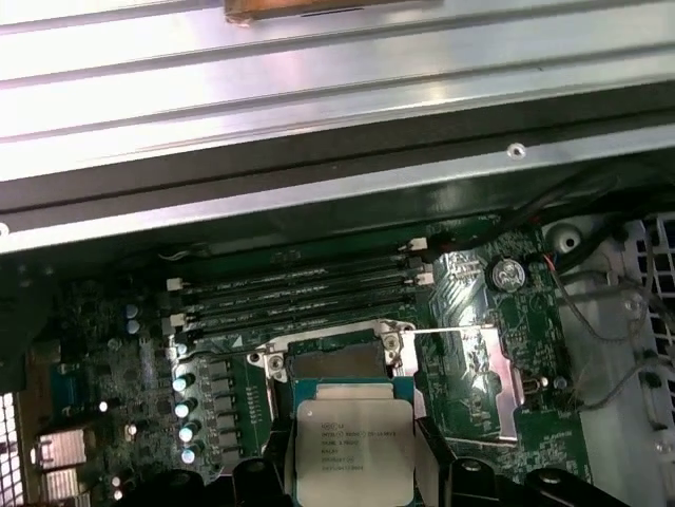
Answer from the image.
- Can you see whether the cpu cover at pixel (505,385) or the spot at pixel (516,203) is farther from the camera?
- the spot at pixel (516,203)
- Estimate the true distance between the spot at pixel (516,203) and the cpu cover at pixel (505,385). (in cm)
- 10.7 centimeters
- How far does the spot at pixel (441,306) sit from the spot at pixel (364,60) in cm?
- 17.7 centimeters
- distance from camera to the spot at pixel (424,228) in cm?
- 26.1 centimeters
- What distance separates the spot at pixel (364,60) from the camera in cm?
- 28.9 centimeters
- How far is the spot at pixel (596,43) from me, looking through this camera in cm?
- 29.7 centimeters
